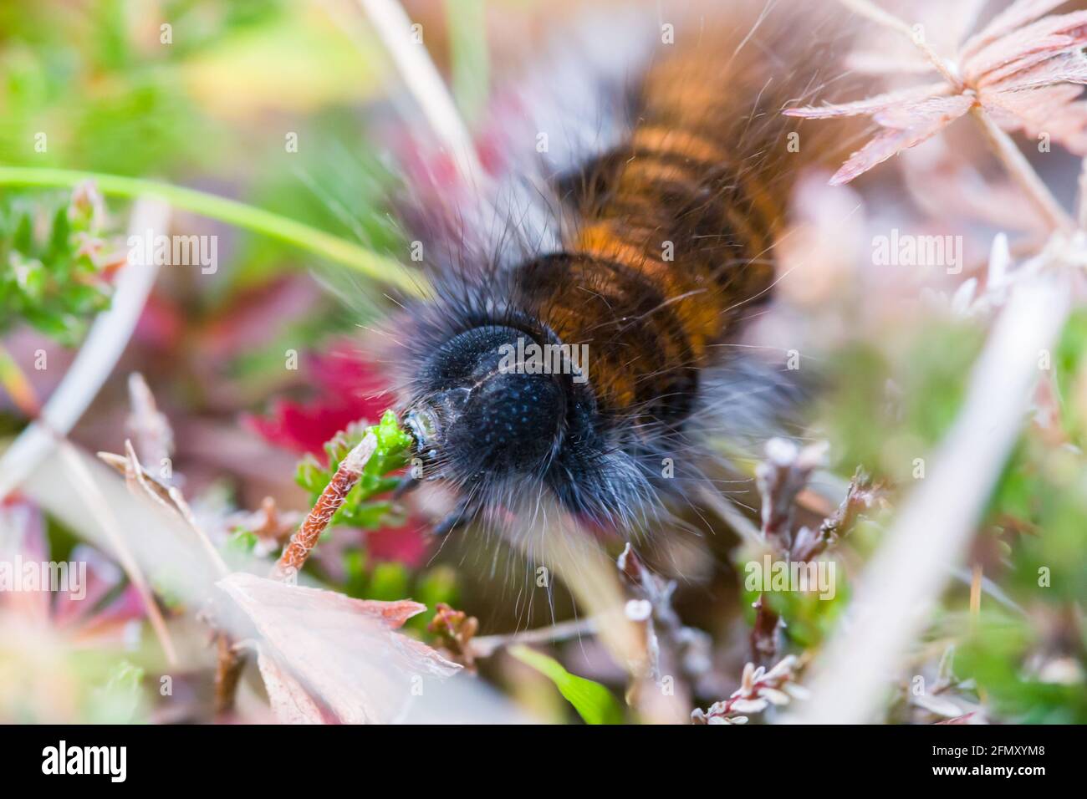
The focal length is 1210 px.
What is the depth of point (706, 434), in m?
0.037
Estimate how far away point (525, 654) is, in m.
0.037
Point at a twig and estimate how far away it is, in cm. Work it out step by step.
Position in the image: (938, 513)
Endpoints: (830, 722), (1055, 282)
Apparent span = √((1055 - 830)² + (722 - 282)²) = 494 px
Real span ≈ 1.5 cm
Distance = focal length · real span / apparent span = 1210 · 1.5 / 494 = 3.7 cm
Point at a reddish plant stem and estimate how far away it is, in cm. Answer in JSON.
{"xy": [324, 509], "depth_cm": 3.3}
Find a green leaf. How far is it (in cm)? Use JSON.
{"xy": [574, 688], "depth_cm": 3.7}
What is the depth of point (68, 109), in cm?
4.5
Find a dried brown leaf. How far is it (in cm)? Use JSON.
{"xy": [339, 647], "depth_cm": 3.5}
